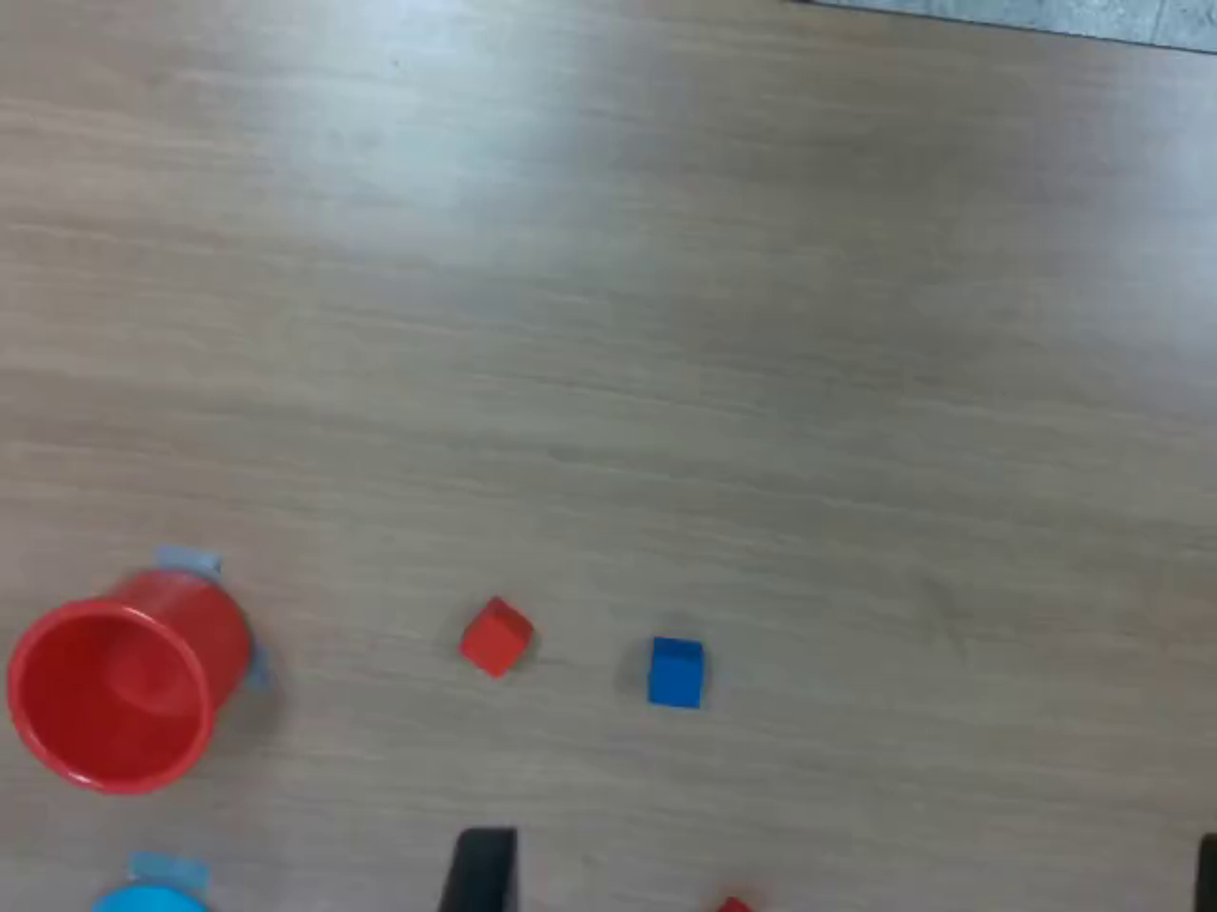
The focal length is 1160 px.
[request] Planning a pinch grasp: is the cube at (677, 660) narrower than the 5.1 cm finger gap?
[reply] yes
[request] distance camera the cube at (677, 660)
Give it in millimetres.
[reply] around 566 mm
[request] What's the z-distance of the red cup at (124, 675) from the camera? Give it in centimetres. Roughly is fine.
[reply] around 60 cm
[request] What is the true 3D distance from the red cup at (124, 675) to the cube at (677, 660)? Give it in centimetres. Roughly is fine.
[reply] around 28 cm
